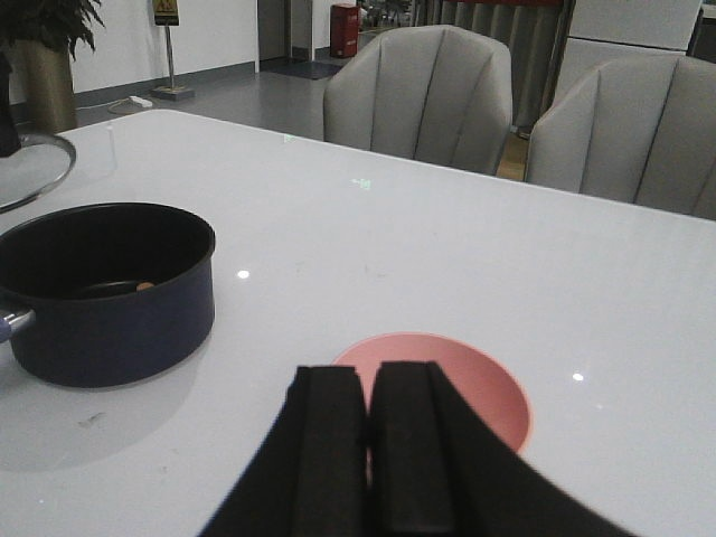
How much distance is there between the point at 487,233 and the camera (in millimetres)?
712

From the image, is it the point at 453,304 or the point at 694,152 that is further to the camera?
the point at 694,152

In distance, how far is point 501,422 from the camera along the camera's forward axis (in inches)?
15.24

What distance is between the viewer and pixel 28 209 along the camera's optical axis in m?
0.70

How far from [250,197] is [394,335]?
427 mm

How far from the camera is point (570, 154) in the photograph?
1205 millimetres

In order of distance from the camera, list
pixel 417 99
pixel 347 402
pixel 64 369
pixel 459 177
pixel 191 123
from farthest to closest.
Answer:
pixel 417 99 > pixel 191 123 > pixel 459 177 > pixel 64 369 > pixel 347 402

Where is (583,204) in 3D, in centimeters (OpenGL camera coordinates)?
(33.6, 7.6, -81.4)

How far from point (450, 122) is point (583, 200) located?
602mm

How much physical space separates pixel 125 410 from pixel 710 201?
1.15 metres

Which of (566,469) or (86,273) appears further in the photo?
(86,273)

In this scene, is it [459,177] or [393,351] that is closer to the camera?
[393,351]

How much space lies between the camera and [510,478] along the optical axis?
75 mm

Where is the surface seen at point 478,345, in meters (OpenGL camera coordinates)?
(0.113, -0.082, -0.503)

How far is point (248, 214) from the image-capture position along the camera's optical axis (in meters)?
0.72

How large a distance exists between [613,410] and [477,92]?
1002 millimetres

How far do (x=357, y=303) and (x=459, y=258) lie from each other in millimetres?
160

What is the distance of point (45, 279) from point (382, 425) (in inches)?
18.78

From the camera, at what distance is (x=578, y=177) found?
1.23 m

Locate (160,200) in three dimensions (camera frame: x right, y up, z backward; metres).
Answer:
(-0.261, 0.074, -0.745)

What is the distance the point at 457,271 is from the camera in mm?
620

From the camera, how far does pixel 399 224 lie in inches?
28.40

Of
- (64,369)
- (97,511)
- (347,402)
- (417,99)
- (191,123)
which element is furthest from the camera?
(417,99)
